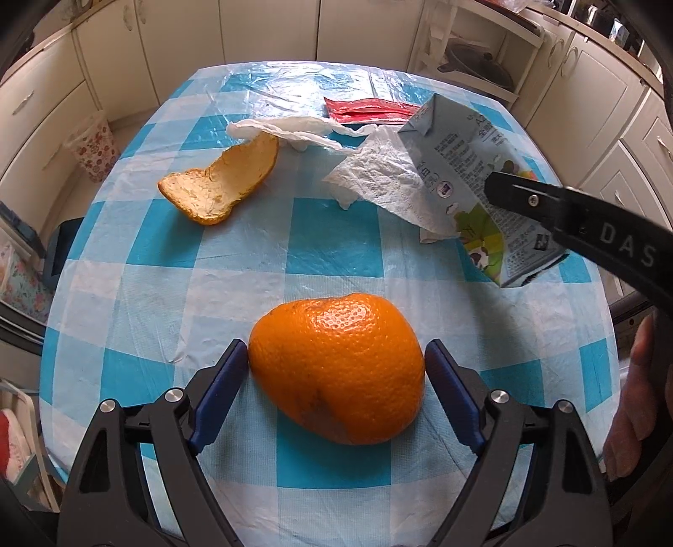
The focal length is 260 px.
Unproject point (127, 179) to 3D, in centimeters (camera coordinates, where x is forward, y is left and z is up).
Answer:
(15.7, 17.6, 8.0)

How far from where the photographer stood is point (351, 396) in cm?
8.5

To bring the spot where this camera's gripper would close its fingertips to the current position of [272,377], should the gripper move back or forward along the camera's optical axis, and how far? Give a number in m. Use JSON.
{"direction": "back", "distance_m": 0.034}

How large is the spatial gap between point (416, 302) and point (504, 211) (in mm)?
70

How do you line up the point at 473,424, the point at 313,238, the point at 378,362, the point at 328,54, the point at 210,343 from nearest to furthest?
1. the point at 473,424
2. the point at 378,362
3. the point at 210,343
4. the point at 313,238
5. the point at 328,54

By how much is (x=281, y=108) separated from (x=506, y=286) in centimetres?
23.6

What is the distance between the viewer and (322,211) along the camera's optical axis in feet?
0.516

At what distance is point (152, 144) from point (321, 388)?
0.823 feet

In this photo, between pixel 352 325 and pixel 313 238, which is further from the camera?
pixel 313 238

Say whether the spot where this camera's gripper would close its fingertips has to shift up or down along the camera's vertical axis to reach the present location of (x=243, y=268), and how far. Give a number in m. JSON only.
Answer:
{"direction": "up", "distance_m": 0.037}

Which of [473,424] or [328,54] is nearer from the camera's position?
[473,424]

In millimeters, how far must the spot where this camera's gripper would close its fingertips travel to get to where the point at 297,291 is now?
32

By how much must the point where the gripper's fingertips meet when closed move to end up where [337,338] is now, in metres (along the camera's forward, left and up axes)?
(-0.038, -0.001, 0.011)

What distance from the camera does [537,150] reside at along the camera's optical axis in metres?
0.240

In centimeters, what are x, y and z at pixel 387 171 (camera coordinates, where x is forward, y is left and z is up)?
(15.8, -3.4, 6.7)

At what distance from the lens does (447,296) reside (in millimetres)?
140

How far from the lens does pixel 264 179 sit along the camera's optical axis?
15.0cm

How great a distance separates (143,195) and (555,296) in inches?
12.76

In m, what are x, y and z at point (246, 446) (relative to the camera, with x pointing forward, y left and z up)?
(0.095, 0.041, -0.080)

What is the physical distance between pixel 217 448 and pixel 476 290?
16.8 cm

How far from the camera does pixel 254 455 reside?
0.094m

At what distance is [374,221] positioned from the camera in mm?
158

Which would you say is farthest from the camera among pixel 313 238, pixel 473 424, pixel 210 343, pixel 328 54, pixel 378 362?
pixel 328 54

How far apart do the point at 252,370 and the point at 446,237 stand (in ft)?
0.436

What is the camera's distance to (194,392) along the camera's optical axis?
0.073 m

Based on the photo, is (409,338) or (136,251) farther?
(136,251)

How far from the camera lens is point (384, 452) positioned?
100 millimetres
